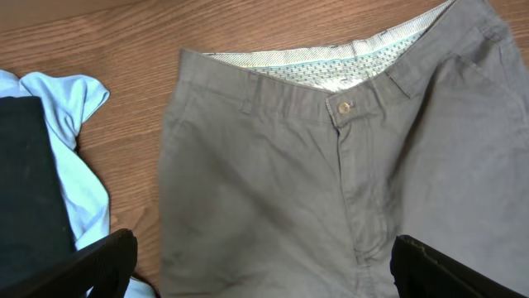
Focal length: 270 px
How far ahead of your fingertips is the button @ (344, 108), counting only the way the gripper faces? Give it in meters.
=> 0.263 m in the pointing direction.
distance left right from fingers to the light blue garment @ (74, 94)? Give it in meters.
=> It comes to 0.229 m to the left.
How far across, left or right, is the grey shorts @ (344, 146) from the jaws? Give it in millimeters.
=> 101 mm to the right, more or less.
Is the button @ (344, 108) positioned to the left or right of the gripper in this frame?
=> For the button @ (344, 108), it's right.
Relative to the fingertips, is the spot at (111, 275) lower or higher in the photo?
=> The spot at (111, 275) is lower in the photo.
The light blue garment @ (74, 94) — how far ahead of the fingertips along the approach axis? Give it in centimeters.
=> Roughly 24.4 cm ahead of the tips.
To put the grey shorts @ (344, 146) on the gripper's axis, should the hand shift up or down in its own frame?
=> You'd move down.
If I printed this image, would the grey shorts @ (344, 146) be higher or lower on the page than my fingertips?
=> The grey shorts @ (344, 146) is higher in the image.
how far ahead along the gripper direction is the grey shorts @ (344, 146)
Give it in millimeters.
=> Looks like 240 mm.
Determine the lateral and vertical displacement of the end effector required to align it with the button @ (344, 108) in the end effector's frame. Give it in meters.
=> It's 0.101 m to the right and 0.032 m down.
